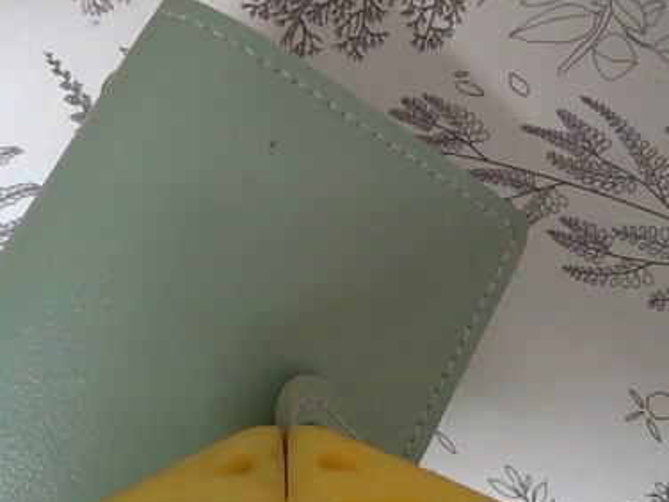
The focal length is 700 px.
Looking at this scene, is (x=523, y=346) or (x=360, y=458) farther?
(x=523, y=346)

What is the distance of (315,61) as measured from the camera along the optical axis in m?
0.144

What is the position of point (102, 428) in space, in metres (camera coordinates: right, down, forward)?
(-0.035, 0.027, 0.104)

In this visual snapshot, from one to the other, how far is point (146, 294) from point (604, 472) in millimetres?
100

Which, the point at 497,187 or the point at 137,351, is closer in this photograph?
the point at 137,351

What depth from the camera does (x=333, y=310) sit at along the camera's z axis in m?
0.111

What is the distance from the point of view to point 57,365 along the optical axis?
103mm

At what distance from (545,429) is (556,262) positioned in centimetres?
3.4

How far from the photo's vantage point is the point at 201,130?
0.364 feet

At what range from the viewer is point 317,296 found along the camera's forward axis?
11.1 centimetres

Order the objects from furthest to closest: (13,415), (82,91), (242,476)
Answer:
(82,91) → (13,415) → (242,476)

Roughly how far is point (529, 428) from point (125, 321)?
0.086 m

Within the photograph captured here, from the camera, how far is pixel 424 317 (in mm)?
117

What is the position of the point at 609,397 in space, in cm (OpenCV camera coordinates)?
(5.5, 2.9, 14.8)

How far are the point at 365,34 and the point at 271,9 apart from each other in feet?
0.068

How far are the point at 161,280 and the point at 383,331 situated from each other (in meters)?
0.036

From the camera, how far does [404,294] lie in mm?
115

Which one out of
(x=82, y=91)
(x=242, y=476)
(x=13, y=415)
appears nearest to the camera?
(x=242, y=476)

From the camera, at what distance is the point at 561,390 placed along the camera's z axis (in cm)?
14.7

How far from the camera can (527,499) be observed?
0.484ft

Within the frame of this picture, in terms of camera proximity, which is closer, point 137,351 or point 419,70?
point 137,351

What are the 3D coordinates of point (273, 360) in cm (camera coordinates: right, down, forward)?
(-1.0, 1.7, 10.9)

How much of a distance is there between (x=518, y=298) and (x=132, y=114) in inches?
3.36
